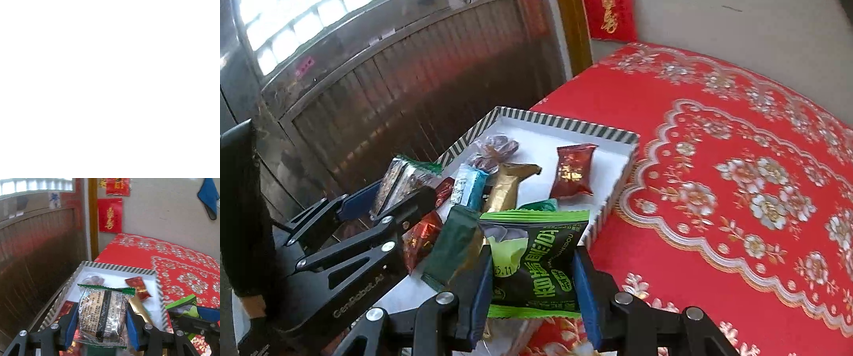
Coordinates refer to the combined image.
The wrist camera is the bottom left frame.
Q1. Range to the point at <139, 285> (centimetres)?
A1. 26.5 cm

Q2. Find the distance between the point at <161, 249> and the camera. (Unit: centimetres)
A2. 55.5 cm

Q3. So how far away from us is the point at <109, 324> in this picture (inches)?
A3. 3.6 in

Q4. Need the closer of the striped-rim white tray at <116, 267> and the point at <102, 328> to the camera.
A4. The point at <102, 328>

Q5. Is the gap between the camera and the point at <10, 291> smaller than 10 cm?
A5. No

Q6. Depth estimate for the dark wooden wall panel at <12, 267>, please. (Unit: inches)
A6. 10.2 in

